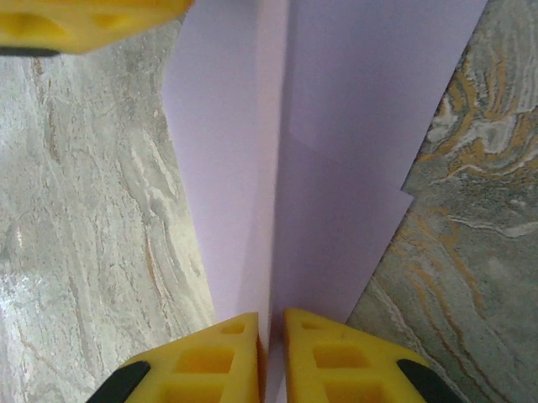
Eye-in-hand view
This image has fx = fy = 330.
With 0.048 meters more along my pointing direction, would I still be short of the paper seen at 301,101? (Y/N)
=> N
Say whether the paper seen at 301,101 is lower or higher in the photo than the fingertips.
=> higher
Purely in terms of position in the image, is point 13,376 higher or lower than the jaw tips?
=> lower
